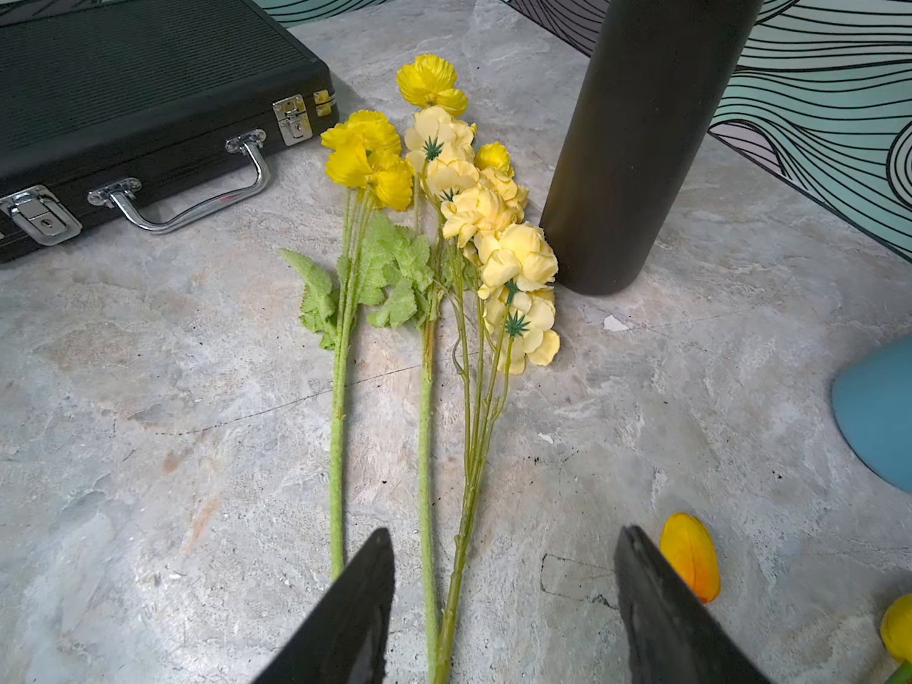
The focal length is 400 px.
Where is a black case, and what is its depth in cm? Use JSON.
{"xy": [74, 101], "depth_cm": 31.3}
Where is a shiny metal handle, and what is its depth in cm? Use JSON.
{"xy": [113, 195], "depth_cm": 31.4}
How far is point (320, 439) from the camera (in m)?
0.269
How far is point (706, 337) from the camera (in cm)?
35.3
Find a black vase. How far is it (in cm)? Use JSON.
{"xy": [681, 18], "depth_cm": 20.0}
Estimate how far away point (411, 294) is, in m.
0.309
